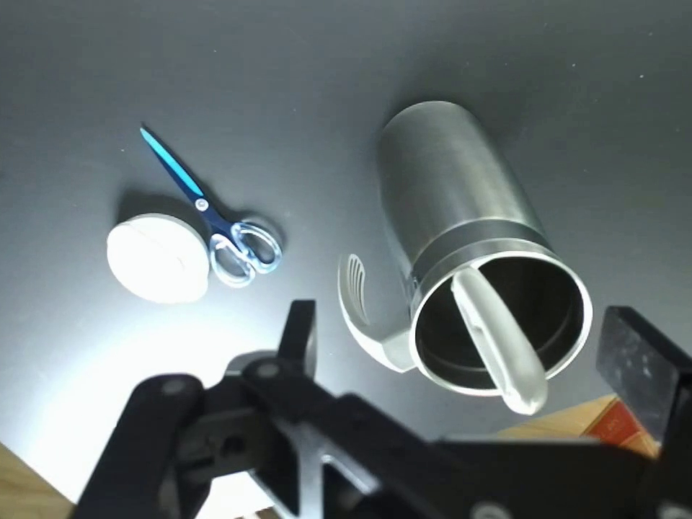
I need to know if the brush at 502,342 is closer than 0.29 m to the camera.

yes

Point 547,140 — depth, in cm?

Approximately 44.1 cm.

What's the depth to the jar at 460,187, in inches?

Close to 11.2 in.

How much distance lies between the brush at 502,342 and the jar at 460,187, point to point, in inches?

My estimate is 4.9 in.

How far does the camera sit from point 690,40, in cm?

I'd say 40.0 cm.

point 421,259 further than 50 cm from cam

no

